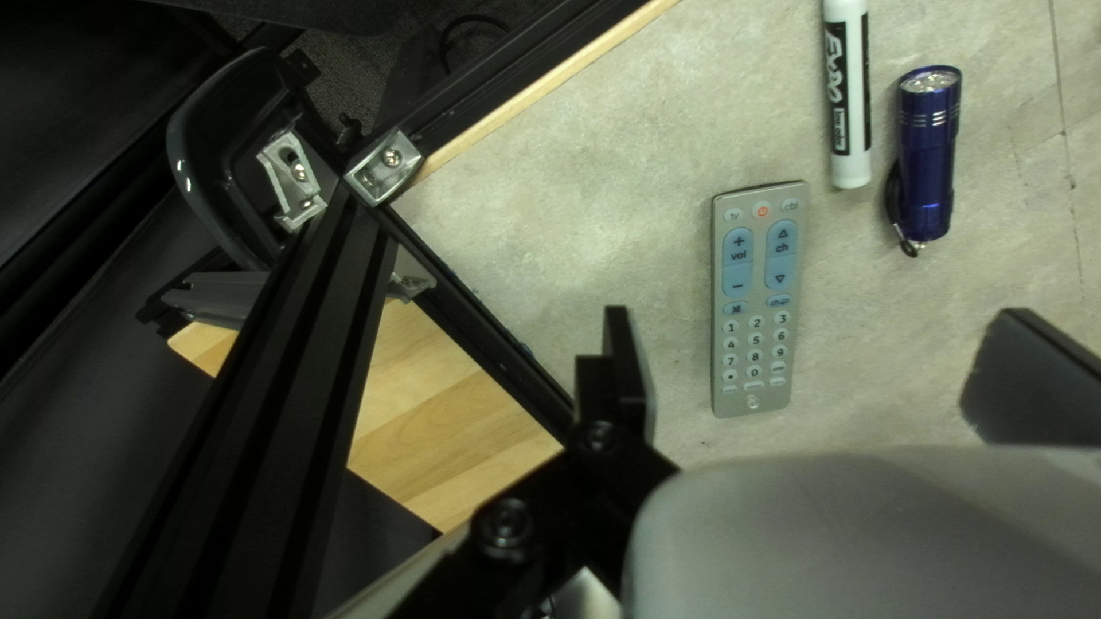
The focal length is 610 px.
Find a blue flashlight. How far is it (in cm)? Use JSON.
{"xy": [919, 183], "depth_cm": 30.7}
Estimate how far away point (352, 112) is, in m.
1.14
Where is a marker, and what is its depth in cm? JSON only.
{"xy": [858, 123], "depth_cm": 28.5}
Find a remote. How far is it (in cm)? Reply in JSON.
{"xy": [758, 214], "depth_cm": 30.7}
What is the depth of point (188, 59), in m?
0.92
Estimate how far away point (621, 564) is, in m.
0.11
